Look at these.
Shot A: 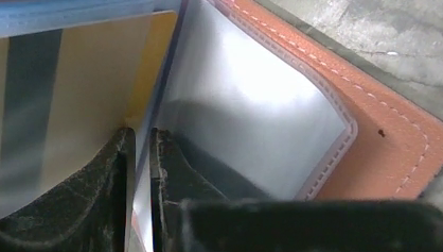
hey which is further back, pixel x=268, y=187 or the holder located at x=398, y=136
pixel x=268, y=187
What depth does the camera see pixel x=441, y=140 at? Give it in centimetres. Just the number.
9.4
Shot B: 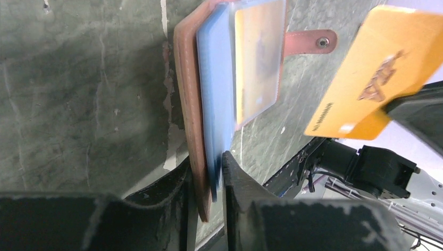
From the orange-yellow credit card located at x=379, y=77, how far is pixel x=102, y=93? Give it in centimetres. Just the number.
14.7
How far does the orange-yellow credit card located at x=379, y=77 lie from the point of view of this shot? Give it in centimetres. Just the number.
13.0
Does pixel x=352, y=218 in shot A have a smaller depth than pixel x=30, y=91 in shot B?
yes
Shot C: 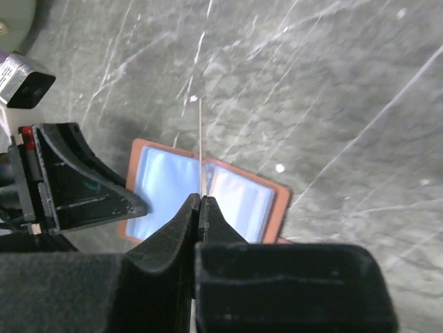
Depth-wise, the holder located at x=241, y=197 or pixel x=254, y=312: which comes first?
pixel x=254, y=312
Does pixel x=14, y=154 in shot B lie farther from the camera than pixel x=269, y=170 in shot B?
no
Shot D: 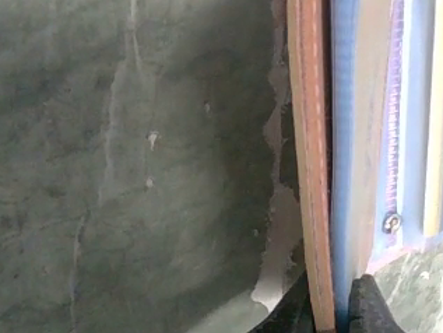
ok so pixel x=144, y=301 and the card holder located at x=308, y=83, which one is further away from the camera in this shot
pixel x=144, y=301
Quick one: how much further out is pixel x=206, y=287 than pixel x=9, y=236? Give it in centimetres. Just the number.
3.0
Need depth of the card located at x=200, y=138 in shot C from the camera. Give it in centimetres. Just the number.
29.2
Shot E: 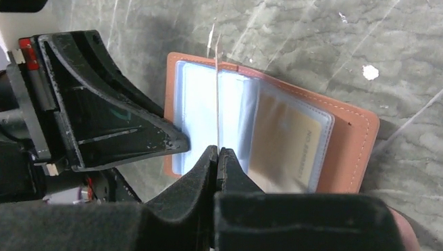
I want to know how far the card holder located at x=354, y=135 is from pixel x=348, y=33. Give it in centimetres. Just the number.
5.0
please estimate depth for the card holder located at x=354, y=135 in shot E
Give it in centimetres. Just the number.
13.4
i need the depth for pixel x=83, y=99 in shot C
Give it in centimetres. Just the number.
40.7
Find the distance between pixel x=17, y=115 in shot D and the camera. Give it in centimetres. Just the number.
11.2
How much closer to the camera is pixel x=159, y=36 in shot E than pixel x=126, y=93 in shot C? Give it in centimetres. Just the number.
8.7
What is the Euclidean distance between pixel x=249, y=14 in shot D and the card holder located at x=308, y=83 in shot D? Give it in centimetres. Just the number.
2.4
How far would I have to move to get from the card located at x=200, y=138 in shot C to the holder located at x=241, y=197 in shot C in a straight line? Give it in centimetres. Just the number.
7.3
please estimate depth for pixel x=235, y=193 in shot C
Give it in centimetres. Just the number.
26.1
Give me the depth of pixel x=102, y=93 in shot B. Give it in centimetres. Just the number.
10.4
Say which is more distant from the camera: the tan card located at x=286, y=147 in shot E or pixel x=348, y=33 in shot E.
tan card located at x=286, y=147 in shot E
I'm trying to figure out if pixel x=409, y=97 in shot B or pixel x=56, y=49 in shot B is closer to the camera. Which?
pixel x=56, y=49 in shot B
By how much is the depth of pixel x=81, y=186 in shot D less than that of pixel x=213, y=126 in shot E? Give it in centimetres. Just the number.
8.7
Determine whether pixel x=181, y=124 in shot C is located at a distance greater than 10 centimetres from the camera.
yes
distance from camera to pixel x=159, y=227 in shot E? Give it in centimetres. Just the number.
4.3
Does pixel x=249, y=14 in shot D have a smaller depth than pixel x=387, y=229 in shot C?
yes
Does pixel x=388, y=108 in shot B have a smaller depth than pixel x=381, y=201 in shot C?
yes
